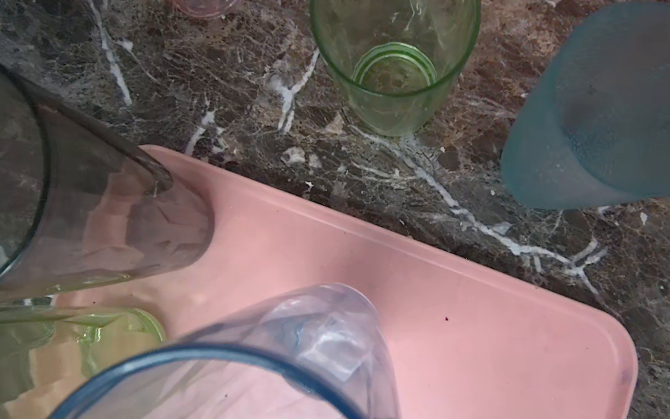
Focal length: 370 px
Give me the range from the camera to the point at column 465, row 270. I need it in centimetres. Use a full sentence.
Looking through the camera, the point at column 465, row 270 is about 24.5 cm away.
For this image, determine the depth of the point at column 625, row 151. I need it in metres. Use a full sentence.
From the lens, the point at column 625, row 151 is about 0.141 m away.
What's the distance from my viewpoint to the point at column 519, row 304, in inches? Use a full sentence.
The depth of the point at column 519, row 304 is 9.4 in.
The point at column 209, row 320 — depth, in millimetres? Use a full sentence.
The point at column 209, row 320 is at a depth of 271 mm.
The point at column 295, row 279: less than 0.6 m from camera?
Yes
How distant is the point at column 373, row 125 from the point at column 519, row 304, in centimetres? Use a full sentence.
The distance of the point at column 519, row 304 from the point at column 373, row 125 is about 15.2 cm.
